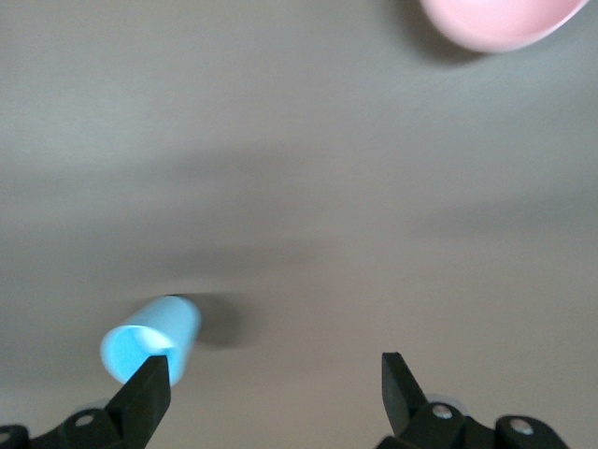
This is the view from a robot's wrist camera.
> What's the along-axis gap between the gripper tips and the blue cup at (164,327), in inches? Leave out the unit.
7.6
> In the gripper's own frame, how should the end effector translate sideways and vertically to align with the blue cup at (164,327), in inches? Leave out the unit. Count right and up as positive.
[-4.9, -2.6]
